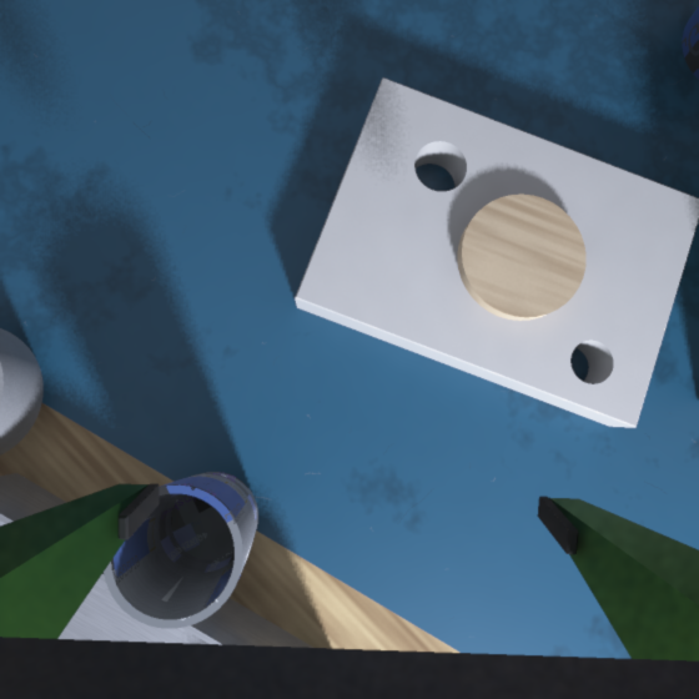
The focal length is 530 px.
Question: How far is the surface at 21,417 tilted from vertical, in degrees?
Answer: 5

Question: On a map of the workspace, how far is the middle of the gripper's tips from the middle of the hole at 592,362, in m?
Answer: 0.101

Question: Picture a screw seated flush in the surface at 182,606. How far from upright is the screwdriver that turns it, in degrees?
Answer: 89

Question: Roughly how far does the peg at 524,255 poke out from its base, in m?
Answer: 0.006

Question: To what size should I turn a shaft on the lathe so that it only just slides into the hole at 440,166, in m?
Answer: 0.020

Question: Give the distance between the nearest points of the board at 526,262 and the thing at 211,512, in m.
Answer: 0.068

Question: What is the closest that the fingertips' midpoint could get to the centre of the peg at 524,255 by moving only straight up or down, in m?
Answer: 0.102

